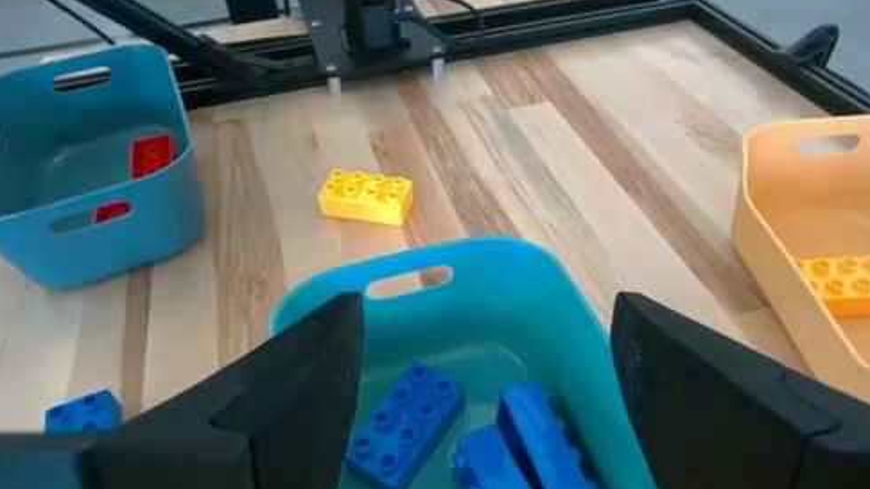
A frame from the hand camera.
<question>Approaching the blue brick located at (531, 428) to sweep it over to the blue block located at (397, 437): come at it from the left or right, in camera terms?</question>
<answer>Right.</answer>
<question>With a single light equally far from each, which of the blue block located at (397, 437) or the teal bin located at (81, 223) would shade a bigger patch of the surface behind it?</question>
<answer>The teal bin.</answer>
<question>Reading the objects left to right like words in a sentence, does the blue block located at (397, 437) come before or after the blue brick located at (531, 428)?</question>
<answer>Before.</answer>
